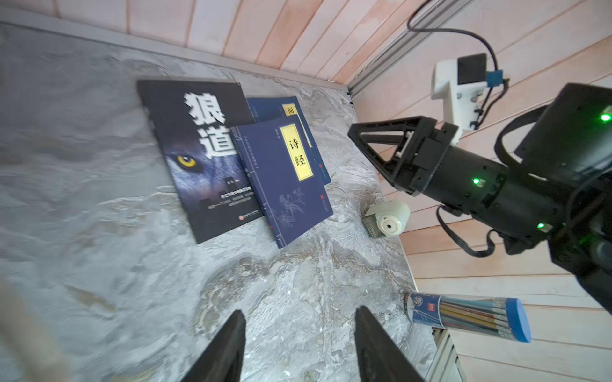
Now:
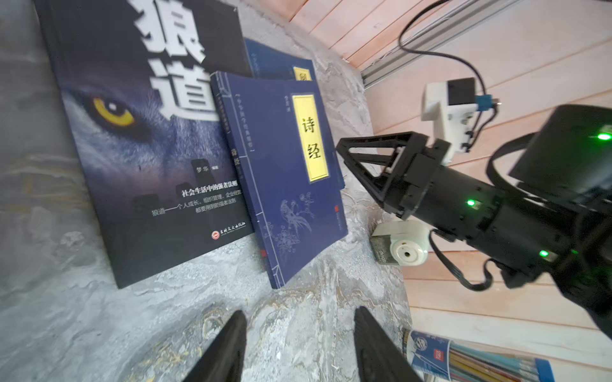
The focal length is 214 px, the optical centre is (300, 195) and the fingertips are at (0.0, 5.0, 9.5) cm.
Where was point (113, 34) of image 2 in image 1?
[181, 122]
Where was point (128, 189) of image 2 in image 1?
[197, 197]
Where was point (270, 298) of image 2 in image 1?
[280, 257]
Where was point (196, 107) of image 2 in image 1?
[223, 148]
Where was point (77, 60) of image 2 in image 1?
[169, 139]
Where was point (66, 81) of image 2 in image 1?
[166, 150]
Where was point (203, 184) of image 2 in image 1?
[231, 190]
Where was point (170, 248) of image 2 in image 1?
[218, 225]
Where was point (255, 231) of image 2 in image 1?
[264, 214]
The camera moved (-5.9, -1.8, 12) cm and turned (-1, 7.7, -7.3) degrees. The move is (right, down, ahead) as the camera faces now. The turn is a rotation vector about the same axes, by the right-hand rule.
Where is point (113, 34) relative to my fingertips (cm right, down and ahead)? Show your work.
Same point in image 1: (181, 122)
Lens distortion: small
Corrected for the turn = (181, 122) rotated by (1, -7.7, 7.3) degrees = (151, 93)
Shift in y = 93 − 34 = 59 px
Pixels from centre = 93 − 195 = -102 px
Depth = (focal length × move down − pixels from centre × move ahead) / shift = (214 × (-1.8) − (-102) × 12) / 59 = (-385.2 − (-1224)) / 59 = 838.8 / 59 = 14.2 cm
Right of the camera ≈ -12.4 cm
Down from the camera ≈ -10.0 cm
Offset = (right, down, depth) − fingertips = (-12.4, -10.0, 14.2) − (0.0, 5.0, 9.5) = (-12.4, -15.0, 4.7) cm
Between the fingers? no
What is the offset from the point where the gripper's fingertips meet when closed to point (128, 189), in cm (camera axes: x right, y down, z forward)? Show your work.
Same point in image 1: (197, 197)
Lens distortion: small
Corrected for the turn = (197, 197) rotated by (1, -7.7, 7.3) degrees = (160, 177)
Shift in x = 160 − 128 = 32 px
Pixels from centre = 160 − 300 = -140 px
Depth = (focal length × move right − pixels from centre × move ahead) / shift = (214 × (-5.9) − (-140) × 12) / 32 = (-1262.6 − (-1680)) / 32 = 417.4 / 32 = 13.0 cm
Right of the camera = (x − centre x) × depth / focal length = (128 − 300) × 13.0 / 214 = -10.4 cm
Down from the camera = (y − centre y) × depth / focal length = (189 − 195) × 13.0 / 214 = -0.4 cm
Offset = (right, down, depth) − fingertips = (-10.4, -0.4, 13.0) − (0.0, 5.0, 9.5) = (-10.4, -5.4, 3.5) cm
Between the fingers? no
